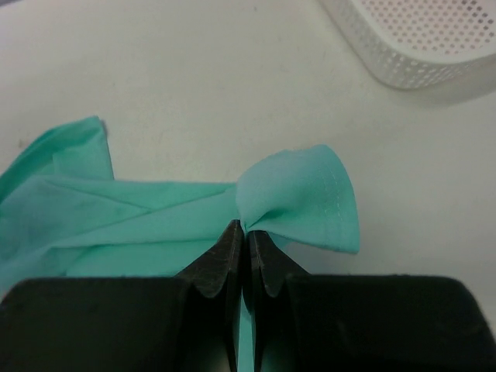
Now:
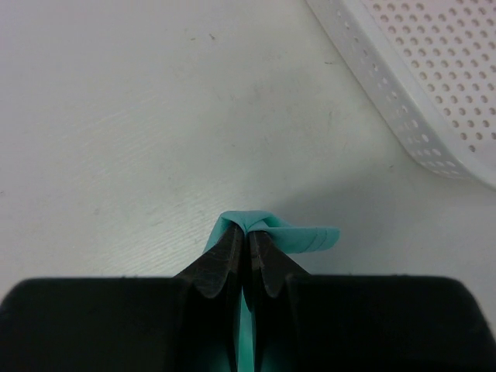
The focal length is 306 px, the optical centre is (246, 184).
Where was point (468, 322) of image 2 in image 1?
on the gripper
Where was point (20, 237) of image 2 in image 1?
[120, 108]
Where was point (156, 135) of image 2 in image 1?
[214, 56]
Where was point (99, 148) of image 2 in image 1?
[178, 61]
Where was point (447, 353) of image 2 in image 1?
on the gripper
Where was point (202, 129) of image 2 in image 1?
[244, 55]
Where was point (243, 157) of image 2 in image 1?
[269, 71]
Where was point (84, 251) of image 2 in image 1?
[159, 118]
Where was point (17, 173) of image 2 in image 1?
[124, 73]
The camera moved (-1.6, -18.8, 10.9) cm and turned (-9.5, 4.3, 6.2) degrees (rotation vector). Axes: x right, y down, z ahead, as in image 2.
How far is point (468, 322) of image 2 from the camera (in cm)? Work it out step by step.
In image 1: it moves with the camera, so can't triangulate
Depth by eye ≈ 3.0 cm
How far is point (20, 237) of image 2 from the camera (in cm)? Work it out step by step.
In image 1: (120, 108)
Lens distortion: small
Corrected for the turn = (120, 108) rotated by (9.5, -4.3, -6.2) degrees = (73, 64)
Parallax in y = 64 - 237 = -173 px
Pixels from centre = 64 - 184 = -120 px
Depth = (focal length · move down - pixels from centre · move ahead) / parallax = (306 · (-18.8) - (-120) · 10.9) / (-173) = (-5752.8 - (-1308)) / (-173) = -4444.8 / (-173) = 25.7 cm
